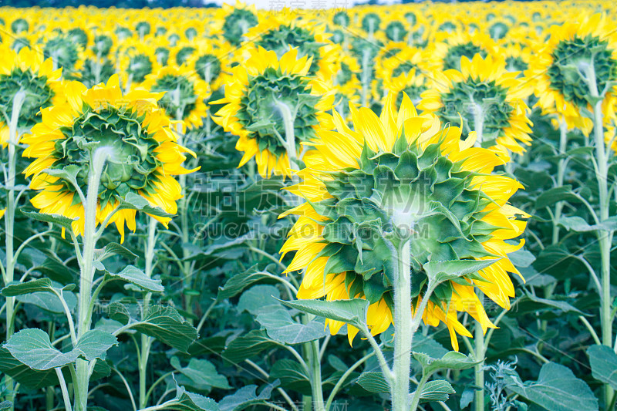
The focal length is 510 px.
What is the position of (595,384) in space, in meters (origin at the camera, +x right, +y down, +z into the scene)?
(1.30, 0.81, 2.30)

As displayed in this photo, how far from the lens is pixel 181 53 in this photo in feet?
14.5

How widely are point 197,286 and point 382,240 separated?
7.12 feet

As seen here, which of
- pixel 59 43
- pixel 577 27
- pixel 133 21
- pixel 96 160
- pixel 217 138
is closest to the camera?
pixel 96 160

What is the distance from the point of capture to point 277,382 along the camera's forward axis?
2029 mm

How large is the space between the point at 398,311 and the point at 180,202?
6.31 ft

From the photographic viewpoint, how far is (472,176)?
1051mm

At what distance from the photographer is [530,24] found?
28.7 feet

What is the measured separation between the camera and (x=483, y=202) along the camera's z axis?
3.45ft

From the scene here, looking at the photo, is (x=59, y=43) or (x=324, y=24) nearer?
(x=324, y=24)

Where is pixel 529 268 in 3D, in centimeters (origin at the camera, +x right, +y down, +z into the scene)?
(106, 30, 244)

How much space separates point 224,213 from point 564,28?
1.98m

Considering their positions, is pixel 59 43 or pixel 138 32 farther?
pixel 138 32

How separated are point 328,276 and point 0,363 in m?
1.06

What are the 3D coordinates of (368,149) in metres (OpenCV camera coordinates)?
(0.13, -0.12, 1.08)

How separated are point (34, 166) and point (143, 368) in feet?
3.32

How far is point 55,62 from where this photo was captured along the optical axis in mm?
4023

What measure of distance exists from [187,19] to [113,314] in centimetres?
810

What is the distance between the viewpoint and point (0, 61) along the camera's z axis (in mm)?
2191

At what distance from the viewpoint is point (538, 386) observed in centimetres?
181

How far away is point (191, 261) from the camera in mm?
2762

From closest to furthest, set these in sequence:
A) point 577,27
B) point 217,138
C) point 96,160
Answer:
point 96,160
point 577,27
point 217,138

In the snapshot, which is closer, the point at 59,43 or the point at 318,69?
the point at 318,69
